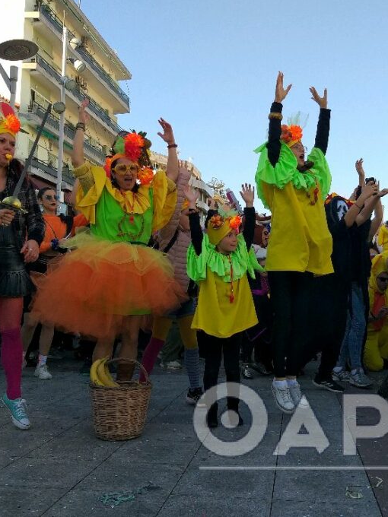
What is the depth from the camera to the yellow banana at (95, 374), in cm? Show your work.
Opposite edges: (98, 359), (97, 385)
Real size across the line of sight ~ 18.1 cm
Size in the image = sqrt((98 - 97)**2 + (385 - 359)**2) = 26 px
Focal length ~ 620 px
Depth = focal length * real size / size in the image = 620 * 18.1 / 26 = 431.6 cm
